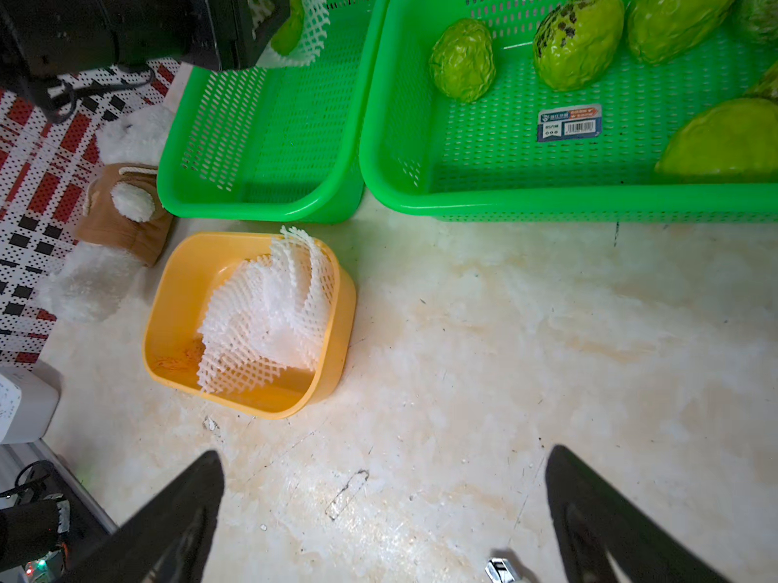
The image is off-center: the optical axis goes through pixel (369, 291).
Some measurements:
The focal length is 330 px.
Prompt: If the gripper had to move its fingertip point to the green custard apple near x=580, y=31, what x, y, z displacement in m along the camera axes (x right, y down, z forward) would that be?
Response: (0.170, -0.251, 0.180)

